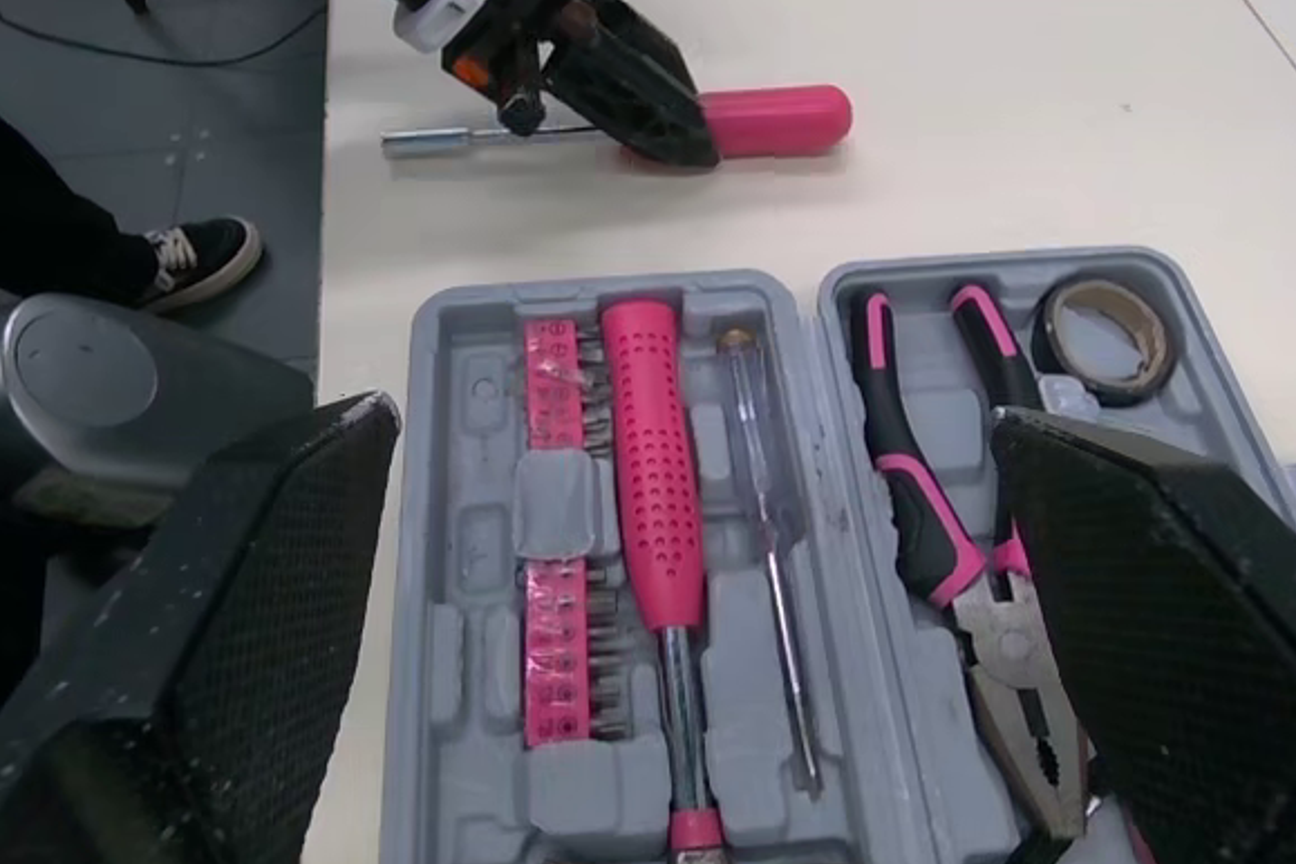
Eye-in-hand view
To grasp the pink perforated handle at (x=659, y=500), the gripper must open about 21 millimetres.
